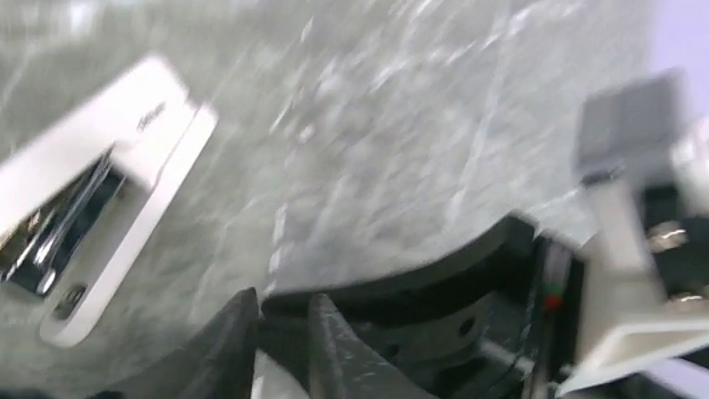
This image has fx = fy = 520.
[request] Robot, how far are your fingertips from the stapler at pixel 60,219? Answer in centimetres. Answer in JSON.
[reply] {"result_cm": 8.3}
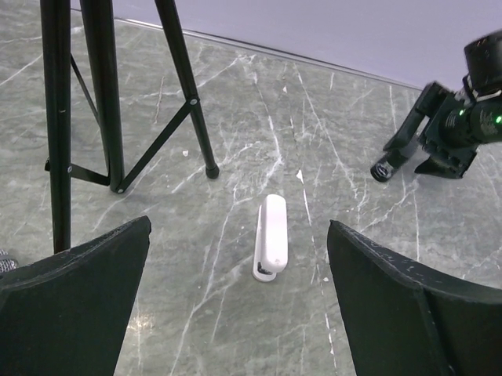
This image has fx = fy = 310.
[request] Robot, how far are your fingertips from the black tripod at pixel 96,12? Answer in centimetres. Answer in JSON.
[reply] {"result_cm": 16.1}
